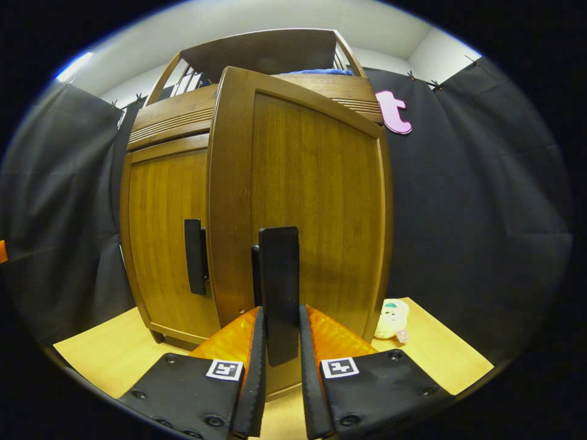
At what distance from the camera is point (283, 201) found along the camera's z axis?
0.621 feet

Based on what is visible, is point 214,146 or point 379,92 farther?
point 379,92

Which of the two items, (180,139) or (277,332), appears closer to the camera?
(277,332)

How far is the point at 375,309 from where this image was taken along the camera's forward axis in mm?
317

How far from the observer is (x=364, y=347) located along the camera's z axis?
0.266ft

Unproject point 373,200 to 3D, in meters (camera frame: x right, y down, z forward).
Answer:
(0.127, -0.035, 0.290)

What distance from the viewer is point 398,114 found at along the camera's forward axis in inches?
29.68

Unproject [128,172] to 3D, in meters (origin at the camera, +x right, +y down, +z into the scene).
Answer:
(-0.380, -0.131, 0.319)

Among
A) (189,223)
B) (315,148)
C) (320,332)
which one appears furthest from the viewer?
(189,223)

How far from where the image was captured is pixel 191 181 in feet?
1.063

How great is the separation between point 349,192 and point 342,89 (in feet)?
0.867

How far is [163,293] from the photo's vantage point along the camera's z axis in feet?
1.136

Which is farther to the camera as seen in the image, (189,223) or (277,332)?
(189,223)

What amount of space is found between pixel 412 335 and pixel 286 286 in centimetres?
63.3

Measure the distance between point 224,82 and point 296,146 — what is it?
0.371 feet

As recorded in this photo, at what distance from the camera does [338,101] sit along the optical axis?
0.996 feet

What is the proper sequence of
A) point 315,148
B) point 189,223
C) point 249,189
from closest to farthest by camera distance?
point 249,189 < point 315,148 < point 189,223

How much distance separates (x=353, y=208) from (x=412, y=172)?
0.730 meters

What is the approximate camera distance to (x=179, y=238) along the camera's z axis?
331mm

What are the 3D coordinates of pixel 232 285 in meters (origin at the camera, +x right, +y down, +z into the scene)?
(-0.053, 0.064, 0.154)

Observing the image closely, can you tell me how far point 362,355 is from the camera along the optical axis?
68mm

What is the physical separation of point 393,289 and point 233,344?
0.922 m

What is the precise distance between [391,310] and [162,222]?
712 millimetres
